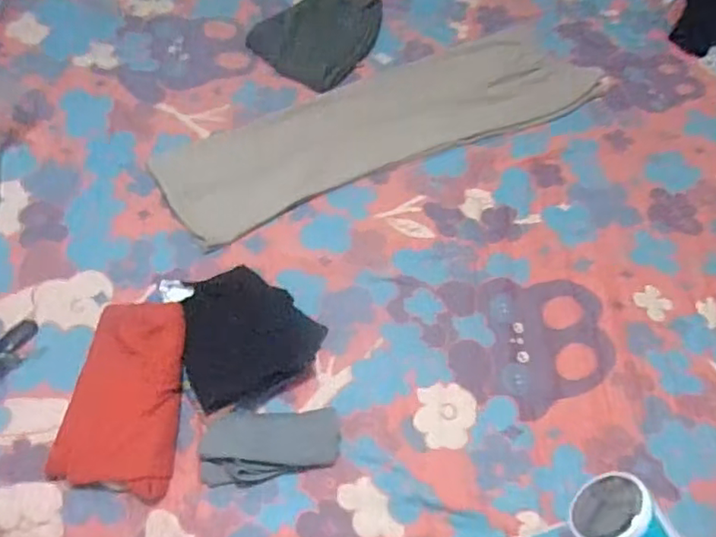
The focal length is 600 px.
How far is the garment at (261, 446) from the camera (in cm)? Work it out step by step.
Edge pixels: (198, 450), (341, 444)
True size ≈ 19.7 cm
Size in pixels = √((341 - 198)² + (450 - 444)²) = 143 px
Depth = focal length × true size / size in pixels = 600 × 19.7 / 143 = 82.7 cm
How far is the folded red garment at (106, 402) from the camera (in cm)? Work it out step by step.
Edge pixels: (143, 302), (101, 484)
True size ≈ 25.6 cm
Size in pixels = √((143 - 101)² + (484 - 302)²) = 187 px
Depth = focal length × true size / size in pixels = 600 × 25.6 / 187 = 82.1 cm
